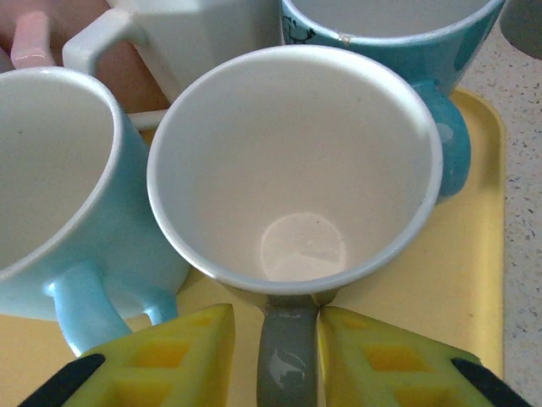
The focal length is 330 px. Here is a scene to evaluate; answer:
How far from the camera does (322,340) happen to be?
8.8 centimetres

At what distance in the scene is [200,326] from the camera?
0.252 feet

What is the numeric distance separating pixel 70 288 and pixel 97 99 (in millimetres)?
66

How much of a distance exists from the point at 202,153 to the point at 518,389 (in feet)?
0.544

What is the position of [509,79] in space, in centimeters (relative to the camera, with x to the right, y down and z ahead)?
(16.2, -8.4, 22.2)

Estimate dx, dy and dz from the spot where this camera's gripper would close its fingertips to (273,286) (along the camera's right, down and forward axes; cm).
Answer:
(-0.1, -1.6, -2.2)

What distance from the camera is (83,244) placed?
9.0cm

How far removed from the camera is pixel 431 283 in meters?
0.164

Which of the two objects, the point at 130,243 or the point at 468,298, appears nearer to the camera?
the point at 130,243

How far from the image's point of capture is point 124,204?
0.319ft

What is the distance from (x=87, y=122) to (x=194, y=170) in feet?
0.196

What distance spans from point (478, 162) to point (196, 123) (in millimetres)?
168

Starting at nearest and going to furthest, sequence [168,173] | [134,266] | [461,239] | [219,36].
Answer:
[168,173]
[134,266]
[219,36]
[461,239]

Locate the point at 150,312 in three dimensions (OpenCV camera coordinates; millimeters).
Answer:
(-55, 50, 149)

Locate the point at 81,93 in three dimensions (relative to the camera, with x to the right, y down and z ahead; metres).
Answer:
(-0.069, -0.040, 0.119)

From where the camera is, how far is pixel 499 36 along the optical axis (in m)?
0.242

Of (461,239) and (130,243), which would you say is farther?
(461,239)

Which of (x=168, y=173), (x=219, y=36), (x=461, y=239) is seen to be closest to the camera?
(x=168, y=173)

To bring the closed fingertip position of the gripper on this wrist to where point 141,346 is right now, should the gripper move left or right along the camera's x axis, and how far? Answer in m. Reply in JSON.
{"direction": "left", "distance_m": 0.028}

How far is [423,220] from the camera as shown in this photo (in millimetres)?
75

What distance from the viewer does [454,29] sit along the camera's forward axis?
0.329ft

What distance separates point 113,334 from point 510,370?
16.5 cm

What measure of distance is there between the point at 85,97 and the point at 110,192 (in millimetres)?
51

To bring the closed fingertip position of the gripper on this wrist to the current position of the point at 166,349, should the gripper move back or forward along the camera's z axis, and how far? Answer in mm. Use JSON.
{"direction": "back", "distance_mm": 22}

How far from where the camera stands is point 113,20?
128 mm

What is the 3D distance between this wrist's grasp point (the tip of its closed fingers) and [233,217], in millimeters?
51
